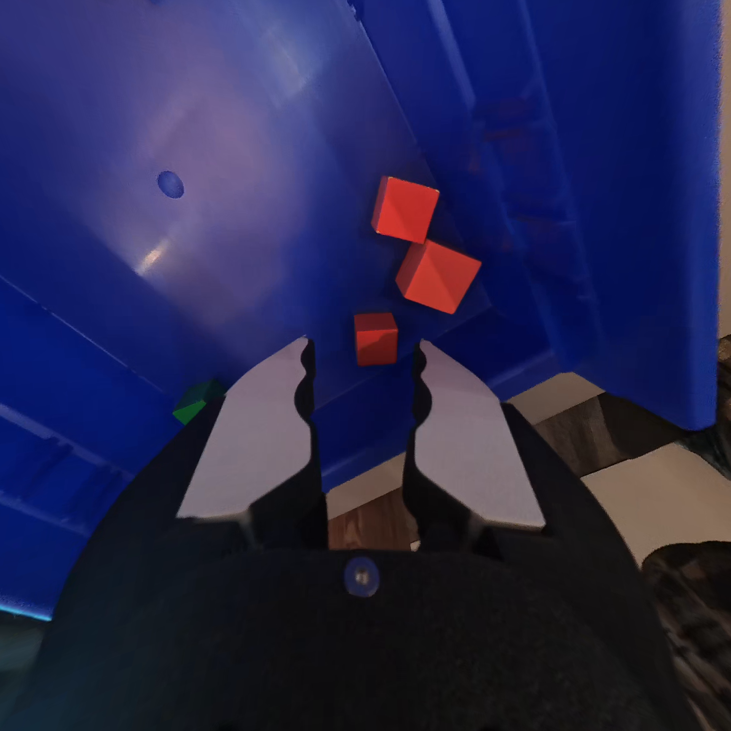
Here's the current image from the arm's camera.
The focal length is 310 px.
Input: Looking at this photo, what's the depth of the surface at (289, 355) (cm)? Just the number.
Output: 11.1
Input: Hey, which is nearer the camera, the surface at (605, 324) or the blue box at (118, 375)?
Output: surface at (605, 324)
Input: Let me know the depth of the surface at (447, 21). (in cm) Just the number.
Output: 7.1
